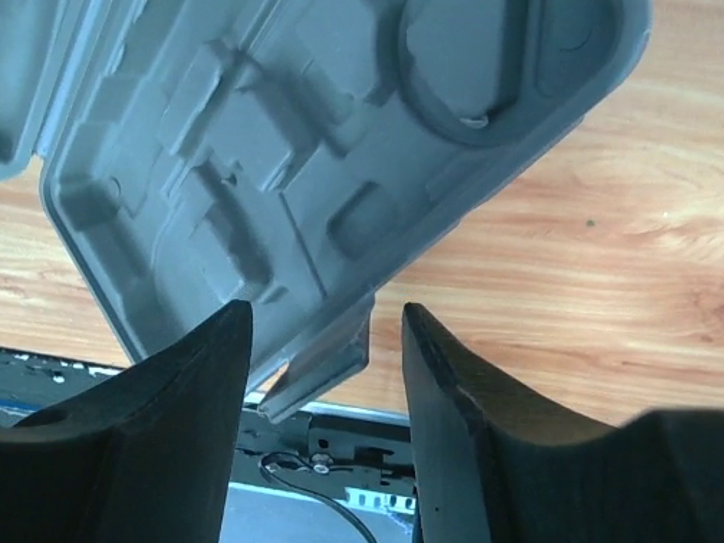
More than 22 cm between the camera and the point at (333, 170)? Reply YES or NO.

NO

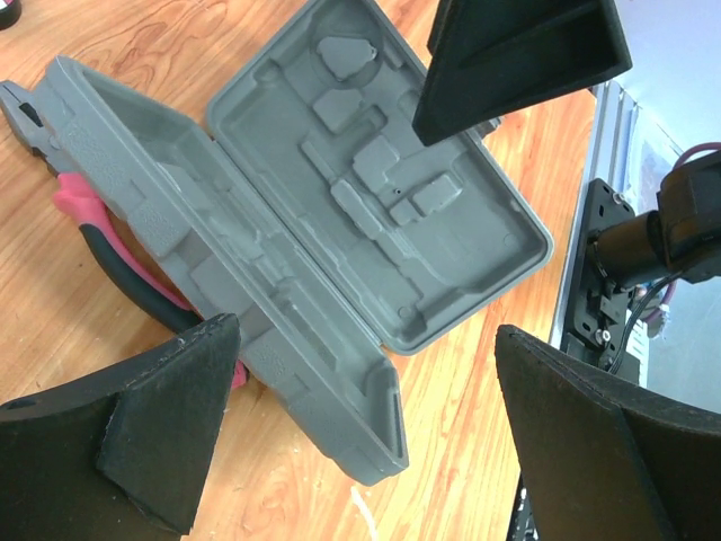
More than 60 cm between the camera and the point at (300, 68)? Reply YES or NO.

NO

